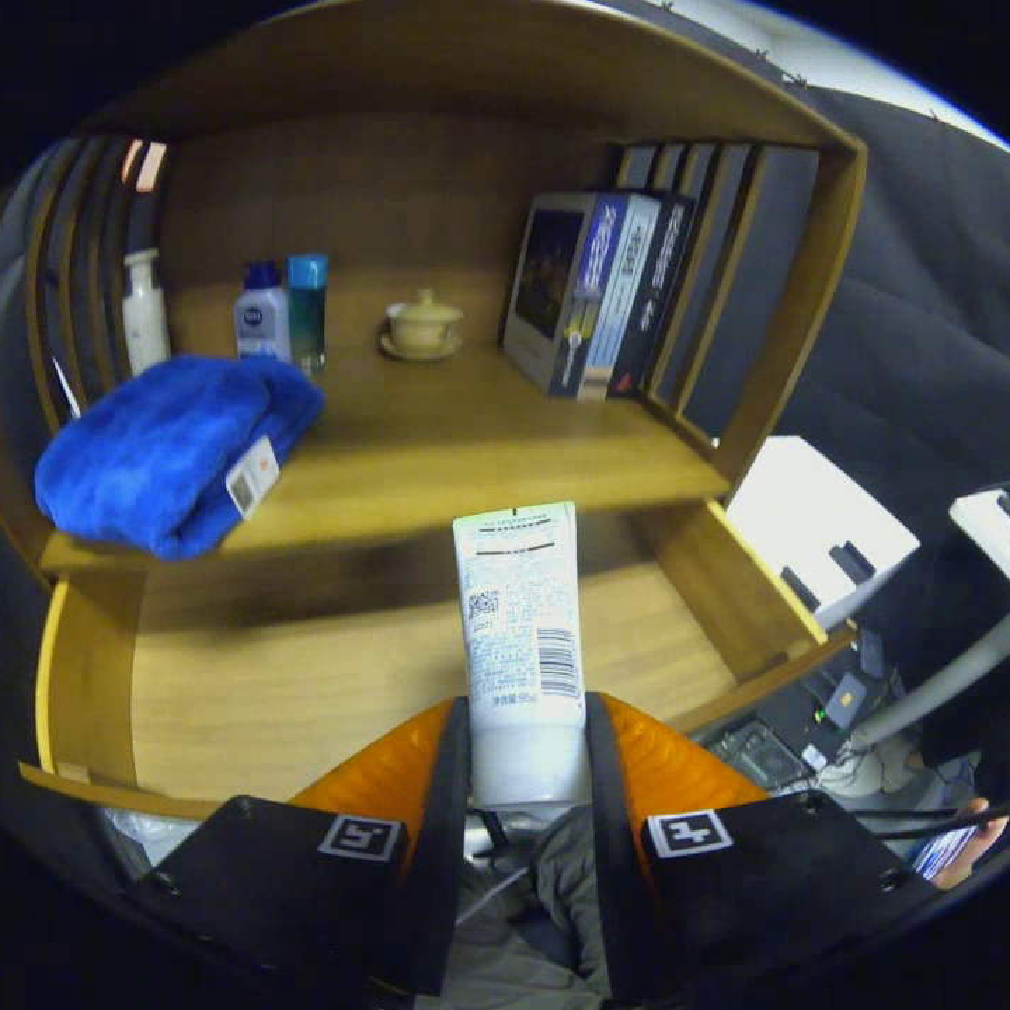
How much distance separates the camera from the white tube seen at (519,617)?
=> 13.7 cm
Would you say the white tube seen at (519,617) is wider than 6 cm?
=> no
